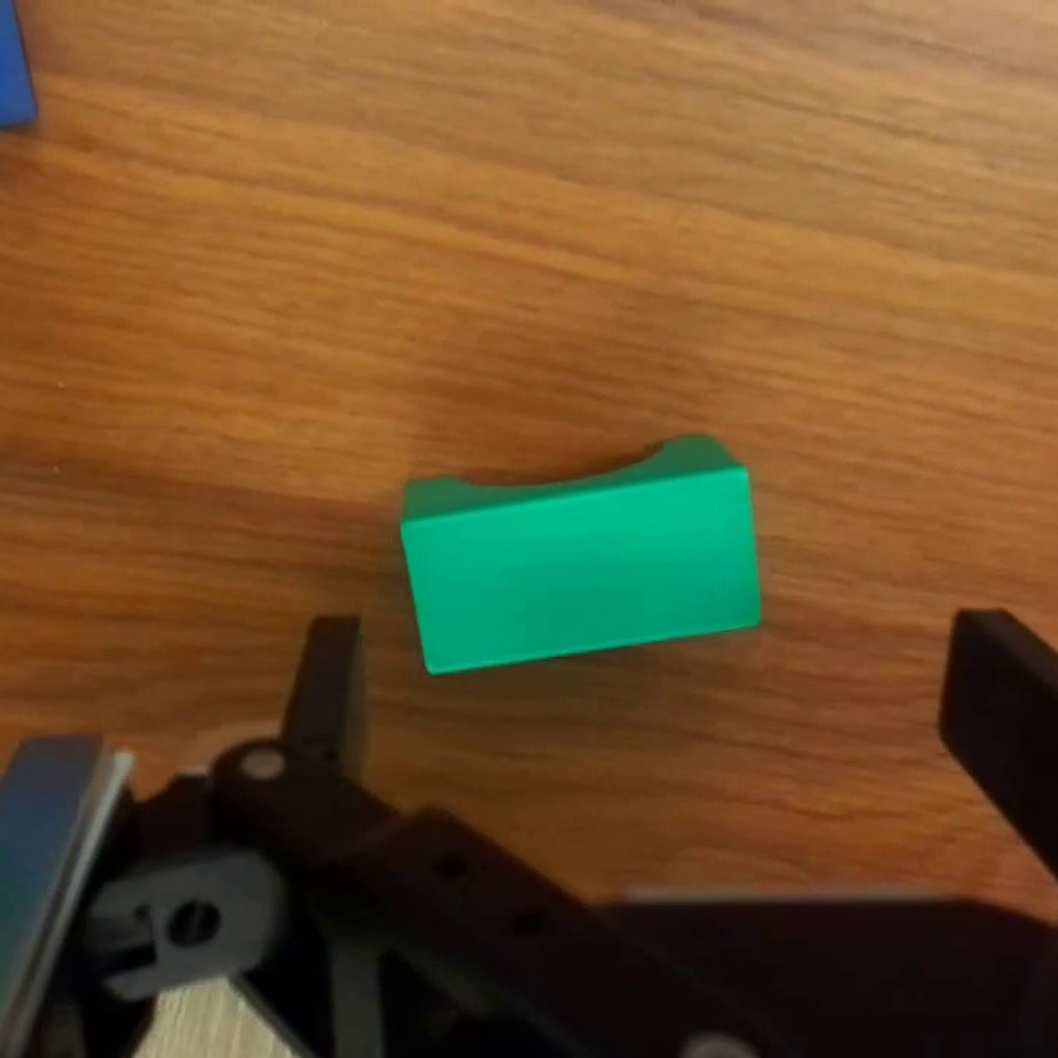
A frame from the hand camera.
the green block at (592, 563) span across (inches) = 1.2
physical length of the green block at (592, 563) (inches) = 2.3
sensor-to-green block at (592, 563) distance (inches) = 7.3
